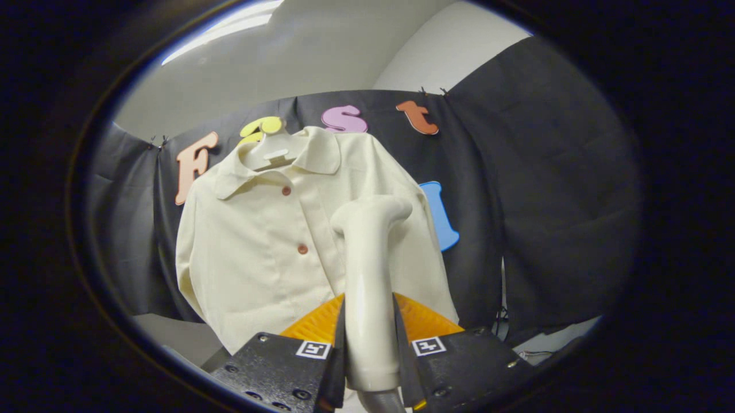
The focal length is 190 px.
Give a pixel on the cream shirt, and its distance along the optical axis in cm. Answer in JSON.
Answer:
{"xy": [252, 246], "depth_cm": 22.5}

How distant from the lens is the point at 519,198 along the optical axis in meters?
0.66

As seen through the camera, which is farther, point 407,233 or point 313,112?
point 313,112

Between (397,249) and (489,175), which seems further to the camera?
(489,175)

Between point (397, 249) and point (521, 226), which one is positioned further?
point (521, 226)

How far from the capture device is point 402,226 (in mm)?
287

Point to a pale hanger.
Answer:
(273,152)

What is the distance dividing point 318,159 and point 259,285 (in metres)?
0.24

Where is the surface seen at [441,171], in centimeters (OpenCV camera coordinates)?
(31.0, -21.4, 77.0)

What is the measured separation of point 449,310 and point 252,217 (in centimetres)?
34.6

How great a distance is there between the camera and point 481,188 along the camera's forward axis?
0.74 m

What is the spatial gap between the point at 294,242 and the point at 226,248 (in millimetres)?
113

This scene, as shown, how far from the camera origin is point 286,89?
1540 millimetres

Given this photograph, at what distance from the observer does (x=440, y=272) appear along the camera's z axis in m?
0.27

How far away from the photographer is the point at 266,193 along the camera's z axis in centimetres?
25.3

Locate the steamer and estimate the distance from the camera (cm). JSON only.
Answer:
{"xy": [367, 275], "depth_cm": 12.4}

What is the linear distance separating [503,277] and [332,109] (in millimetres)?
1290

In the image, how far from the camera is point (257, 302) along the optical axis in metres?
0.20

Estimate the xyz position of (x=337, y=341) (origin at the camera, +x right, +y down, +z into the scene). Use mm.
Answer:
(-18, 75, 74)

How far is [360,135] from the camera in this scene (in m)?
0.36
